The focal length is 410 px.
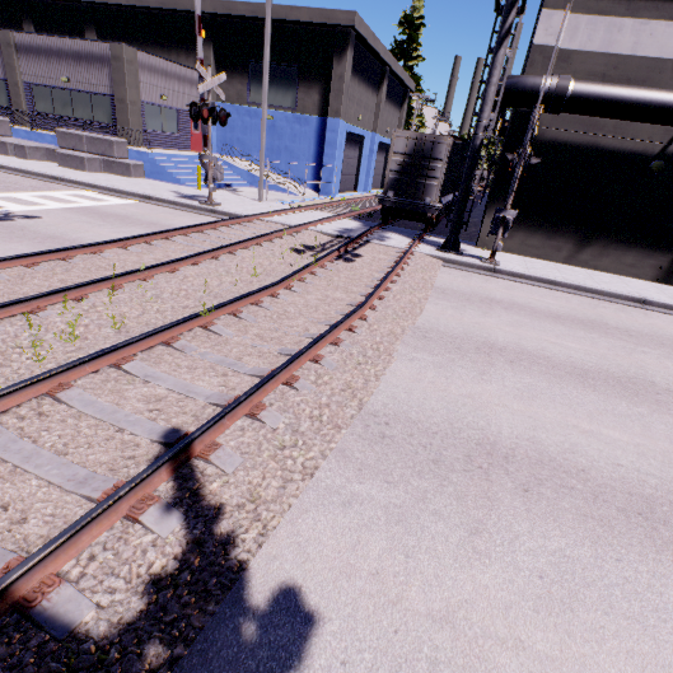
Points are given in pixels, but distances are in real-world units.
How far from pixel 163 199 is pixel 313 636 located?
19.1m

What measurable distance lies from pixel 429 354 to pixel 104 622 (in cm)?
621

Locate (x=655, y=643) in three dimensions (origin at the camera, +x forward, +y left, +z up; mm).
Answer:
(3085, -2601, -2498)

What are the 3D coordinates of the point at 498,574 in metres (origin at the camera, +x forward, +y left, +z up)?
(3.51, -1.46, -2.15)

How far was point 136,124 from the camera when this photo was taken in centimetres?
2535

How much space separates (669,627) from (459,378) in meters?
4.16

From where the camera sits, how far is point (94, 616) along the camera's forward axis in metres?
2.70

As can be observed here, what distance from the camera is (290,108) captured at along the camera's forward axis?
97.8ft

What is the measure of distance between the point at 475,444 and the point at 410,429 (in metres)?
0.87

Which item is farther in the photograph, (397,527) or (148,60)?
(148,60)

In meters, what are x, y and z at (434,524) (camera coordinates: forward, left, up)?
(3.95, -0.99, -1.89)

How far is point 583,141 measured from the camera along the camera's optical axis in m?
15.9

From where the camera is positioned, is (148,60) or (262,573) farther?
(148,60)

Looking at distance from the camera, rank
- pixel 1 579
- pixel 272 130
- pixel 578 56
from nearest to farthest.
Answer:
pixel 1 579 → pixel 578 56 → pixel 272 130

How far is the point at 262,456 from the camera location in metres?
4.38

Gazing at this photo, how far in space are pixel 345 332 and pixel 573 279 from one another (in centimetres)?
1127

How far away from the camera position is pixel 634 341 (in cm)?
1002

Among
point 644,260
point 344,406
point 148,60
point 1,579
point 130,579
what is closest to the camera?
point 1,579

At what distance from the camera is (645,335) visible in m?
10.6

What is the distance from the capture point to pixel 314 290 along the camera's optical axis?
32.7 ft

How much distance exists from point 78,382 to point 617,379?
358 inches

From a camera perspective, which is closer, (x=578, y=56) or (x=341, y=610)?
(x=341, y=610)

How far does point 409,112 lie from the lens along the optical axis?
162ft
